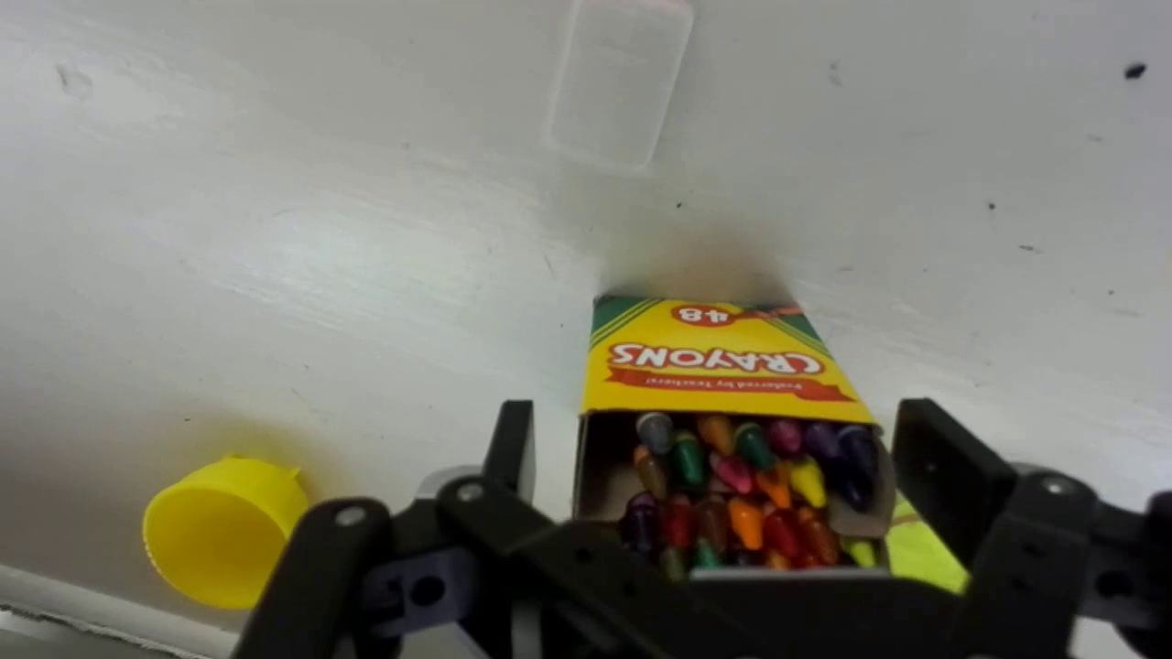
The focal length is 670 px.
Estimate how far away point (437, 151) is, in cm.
22.3
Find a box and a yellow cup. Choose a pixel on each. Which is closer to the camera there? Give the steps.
Box: pixel (689, 358), depth: about 18.9 cm
Yellow cup: pixel (222, 518), depth: about 25.9 cm
Compare the depths: 18.9 < 25.9
Closer to the camera: box
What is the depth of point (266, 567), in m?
0.26
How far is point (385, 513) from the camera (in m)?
0.11
